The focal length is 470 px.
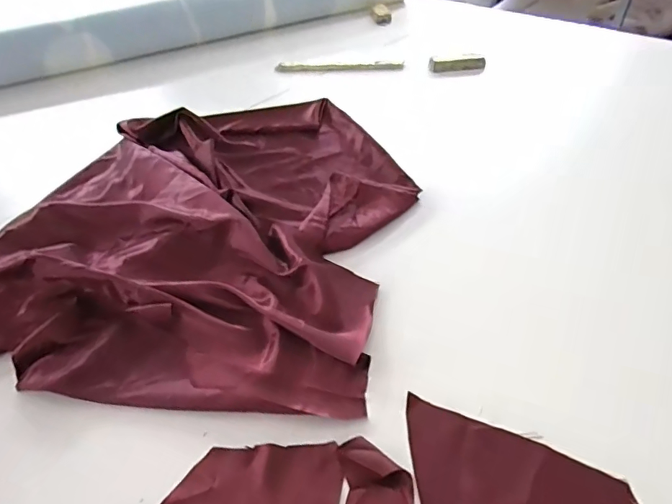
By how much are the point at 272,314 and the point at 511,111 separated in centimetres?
87.8

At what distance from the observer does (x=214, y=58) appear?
160.9 centimetres

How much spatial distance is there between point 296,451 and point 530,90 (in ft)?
3.708

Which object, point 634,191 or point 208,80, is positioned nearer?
point 634,191

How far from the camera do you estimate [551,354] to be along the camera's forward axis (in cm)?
63.3

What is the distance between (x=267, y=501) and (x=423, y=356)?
0.258 metres

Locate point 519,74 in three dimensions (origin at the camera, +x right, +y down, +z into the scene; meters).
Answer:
(0.498, -0.489, 1.307)

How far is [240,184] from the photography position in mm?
904

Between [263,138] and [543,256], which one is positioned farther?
[263,138]

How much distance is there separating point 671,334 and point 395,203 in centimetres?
42.0

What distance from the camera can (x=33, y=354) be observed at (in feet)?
1.987

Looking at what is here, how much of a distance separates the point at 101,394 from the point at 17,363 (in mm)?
132

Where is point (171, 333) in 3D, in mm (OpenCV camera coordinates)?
(-240, 117, 667)

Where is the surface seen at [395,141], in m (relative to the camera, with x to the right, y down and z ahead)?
(0.125, -0.241, 1.014)

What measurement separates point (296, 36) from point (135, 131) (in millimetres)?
879

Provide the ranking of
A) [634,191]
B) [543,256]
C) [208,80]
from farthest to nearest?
[208,80]
[634,191]
[543,256]

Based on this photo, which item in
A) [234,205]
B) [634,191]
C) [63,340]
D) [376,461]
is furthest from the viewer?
[634,191]

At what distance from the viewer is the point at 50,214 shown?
79.6 centimetres

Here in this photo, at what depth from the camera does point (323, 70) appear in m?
1.322

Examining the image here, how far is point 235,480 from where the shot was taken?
53.1cm

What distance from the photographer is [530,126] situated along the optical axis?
1182 mm

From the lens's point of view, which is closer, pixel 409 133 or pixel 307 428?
pixel 307 428

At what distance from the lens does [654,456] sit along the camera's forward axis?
1.824 ft
